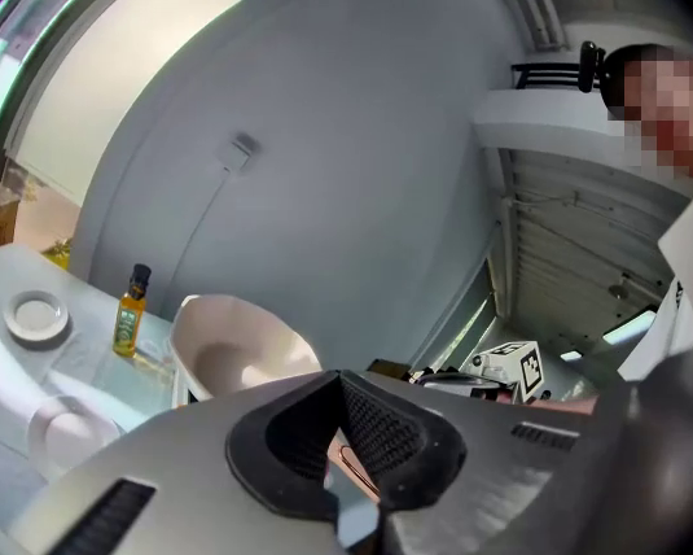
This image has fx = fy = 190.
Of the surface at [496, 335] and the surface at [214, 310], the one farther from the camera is the surface at [496, 335].
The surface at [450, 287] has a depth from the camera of 61.1 inches.
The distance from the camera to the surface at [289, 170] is 24.1 inches.
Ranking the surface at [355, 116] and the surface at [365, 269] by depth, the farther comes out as the surface at [365, 269].
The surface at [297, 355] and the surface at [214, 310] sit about 8.4 inches from each other.
